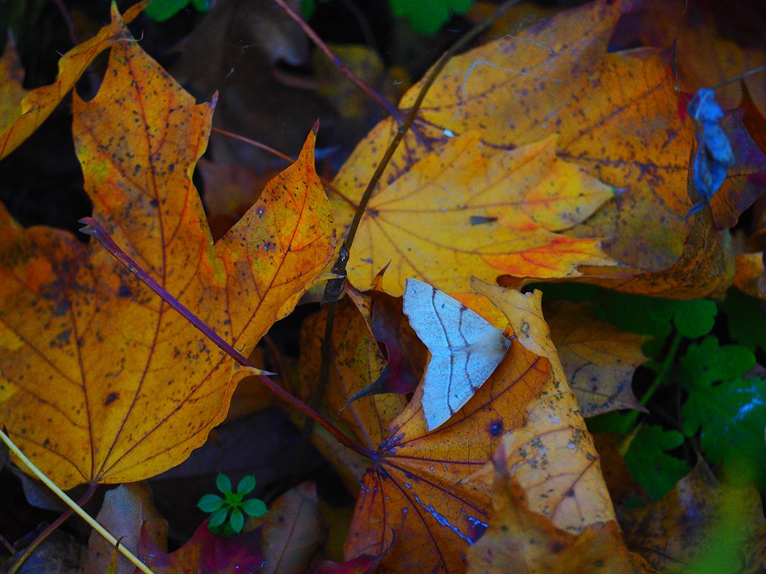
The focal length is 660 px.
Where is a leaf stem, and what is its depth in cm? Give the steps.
Pixel: (208, 332)
Opposite edges: (80, 222), (367, 456)
Span in the image = √((367 − 80)² + (456 − 222)²) = 370 px
Physical span ≈ 8.3 cm
Distance from the camera = focal length × physical span / span in the image = 660 × 8.3 / 370 = 14.8 cm
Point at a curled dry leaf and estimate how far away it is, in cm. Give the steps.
Pixel: (476, 215)
Opposite edges: (341, 222), (612, 194)
Span in the image = √((612 − 341)² + (222 − 194)²) = 272 px
Physical span ≈ 7.8 cm
Distance from the camera = focal length × physical span / span in the image = 660 × 7.8 / 272 = 18.9 cm
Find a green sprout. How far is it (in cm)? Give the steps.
Pixel: (230, 506)
Opposite edges: (207, 524), (254, 486)
Span in the image = √((254 − 207)² + (524 − 486)²) = 60 px
Physical span ≈ 1.5 cm
Distance from the camera = focal length × physical span / span in the image = 660 × 1.5 / 60 = 16.5 cm
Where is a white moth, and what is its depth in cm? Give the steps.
Pixel: (450, 349)
Opposite edges: (428, 284), (461, 406)
Span in the image = √((461 − 428)² + (406 − 284)²) = 126 px
Physical span ≈ 2.9 cm
Distance from the camera = focal length × physical span / span in the image = 660 × 2.9 / 126 = 15.2 cm
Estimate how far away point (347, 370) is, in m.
0.175
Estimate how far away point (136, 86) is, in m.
0.170
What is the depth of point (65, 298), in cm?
17.2
